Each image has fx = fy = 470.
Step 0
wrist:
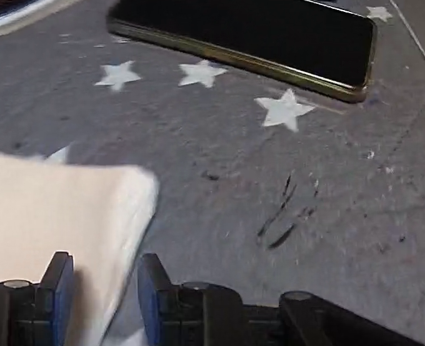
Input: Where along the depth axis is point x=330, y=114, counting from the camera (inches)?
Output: 9.4
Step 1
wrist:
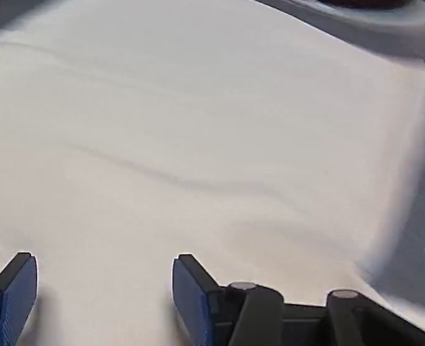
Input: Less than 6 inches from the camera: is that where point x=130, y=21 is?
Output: No
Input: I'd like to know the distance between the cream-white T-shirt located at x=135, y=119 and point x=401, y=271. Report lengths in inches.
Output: 6.6
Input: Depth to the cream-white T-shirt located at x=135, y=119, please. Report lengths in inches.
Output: 10.2
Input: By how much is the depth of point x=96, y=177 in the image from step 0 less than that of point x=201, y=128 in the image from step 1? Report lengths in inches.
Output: 2.3
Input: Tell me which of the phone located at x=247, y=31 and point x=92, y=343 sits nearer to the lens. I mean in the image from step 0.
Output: point x=92, y=343
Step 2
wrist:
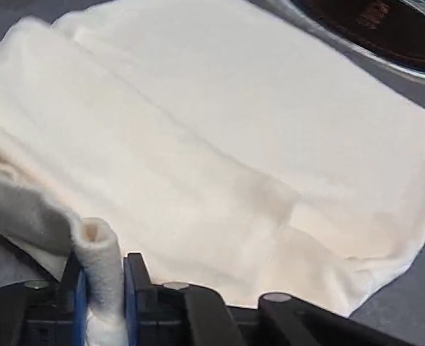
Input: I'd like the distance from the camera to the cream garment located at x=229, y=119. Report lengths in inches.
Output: 10.9
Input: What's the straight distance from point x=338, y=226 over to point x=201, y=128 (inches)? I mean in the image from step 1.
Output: 3.7
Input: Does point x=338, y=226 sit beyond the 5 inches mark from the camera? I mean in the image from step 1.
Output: Yes
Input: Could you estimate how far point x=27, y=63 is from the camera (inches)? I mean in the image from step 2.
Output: 9.4
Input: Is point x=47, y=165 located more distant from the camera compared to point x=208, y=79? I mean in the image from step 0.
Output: No
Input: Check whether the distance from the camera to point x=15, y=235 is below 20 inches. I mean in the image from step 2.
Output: Yes
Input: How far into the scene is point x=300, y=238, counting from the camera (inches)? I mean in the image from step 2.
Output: 8.2
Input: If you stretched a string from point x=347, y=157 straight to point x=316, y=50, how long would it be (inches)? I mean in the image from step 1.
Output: 4.1
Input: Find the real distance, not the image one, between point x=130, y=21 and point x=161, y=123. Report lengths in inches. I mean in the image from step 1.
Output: 4.2
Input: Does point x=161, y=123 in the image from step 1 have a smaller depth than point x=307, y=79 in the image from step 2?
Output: Yes
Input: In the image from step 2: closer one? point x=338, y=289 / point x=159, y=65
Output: point x=338, y=289
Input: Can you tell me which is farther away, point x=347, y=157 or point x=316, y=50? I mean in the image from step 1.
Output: point x=316, y=50
